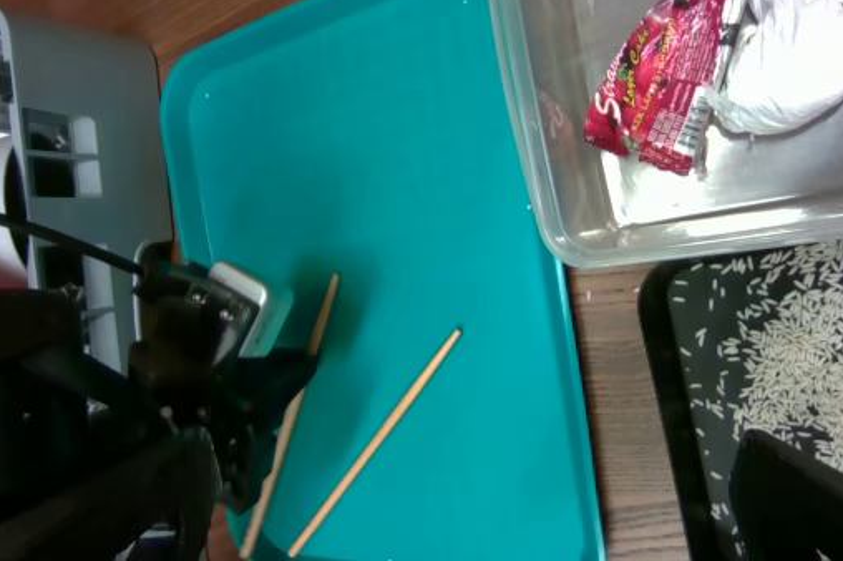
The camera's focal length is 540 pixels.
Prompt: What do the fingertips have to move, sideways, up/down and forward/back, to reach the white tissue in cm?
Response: right by 14.0, up by 5.9 and forward by 16.9

